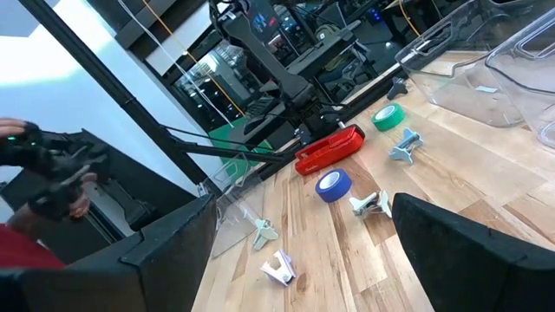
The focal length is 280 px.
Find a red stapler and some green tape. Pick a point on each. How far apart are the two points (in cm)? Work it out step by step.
Red stapler: at (329, 149), depth ~ 59.7 cm
Green tape: at (388, 117), depth ~ 55.1 cm
Difference across the image ~ 12.3 cm
Depth difference = 59.7 - 55.1 = 4.6 cm
Distance = sqrt(difference across the image**2 + depth difference**2) = sqrt(12.3**2 + 4.6**2) = 13.1 cm
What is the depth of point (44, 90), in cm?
281.8
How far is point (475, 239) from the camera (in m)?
0.069
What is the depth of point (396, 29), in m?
3.407
